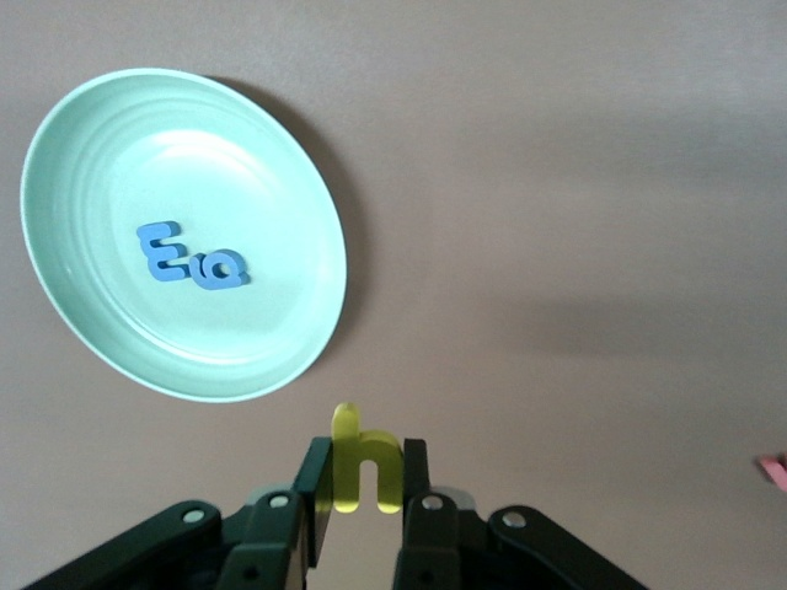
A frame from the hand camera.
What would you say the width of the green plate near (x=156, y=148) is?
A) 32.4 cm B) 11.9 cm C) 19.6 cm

C

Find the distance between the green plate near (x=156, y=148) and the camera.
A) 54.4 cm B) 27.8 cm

B

